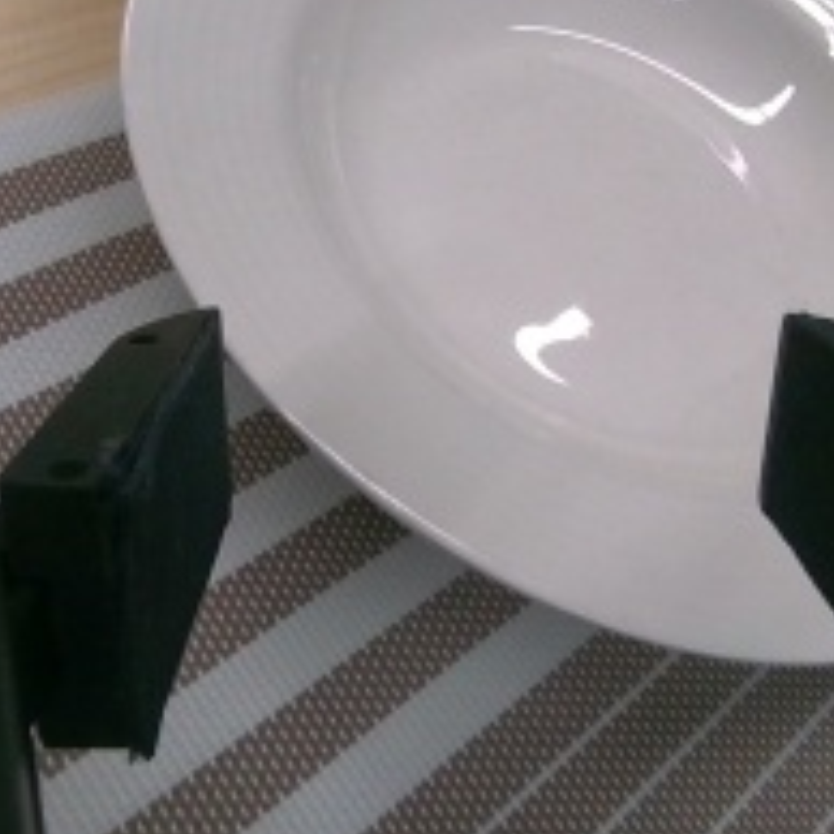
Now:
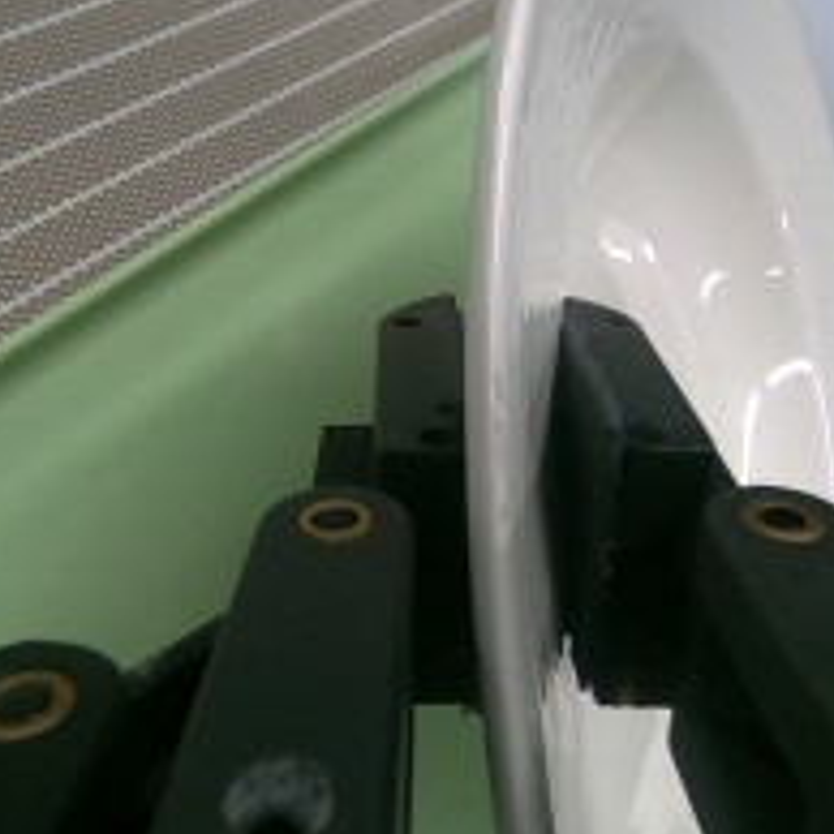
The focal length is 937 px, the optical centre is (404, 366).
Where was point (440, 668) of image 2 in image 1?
on the gripper
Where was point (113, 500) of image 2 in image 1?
out of view
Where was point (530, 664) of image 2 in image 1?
moved
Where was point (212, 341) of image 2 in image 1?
out of view
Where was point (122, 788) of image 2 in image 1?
on the gripper
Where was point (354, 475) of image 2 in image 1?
on the gripper
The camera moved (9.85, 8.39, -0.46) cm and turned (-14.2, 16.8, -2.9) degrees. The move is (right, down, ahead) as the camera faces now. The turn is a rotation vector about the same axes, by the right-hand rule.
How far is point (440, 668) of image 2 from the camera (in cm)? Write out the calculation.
In image 1: it moves with the camera, so can't triangulate
Depth by eye: about 8.2 cm
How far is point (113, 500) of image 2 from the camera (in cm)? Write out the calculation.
In image 1: out of view, so can't triangulate
Depth by eye: about 18.8 cm
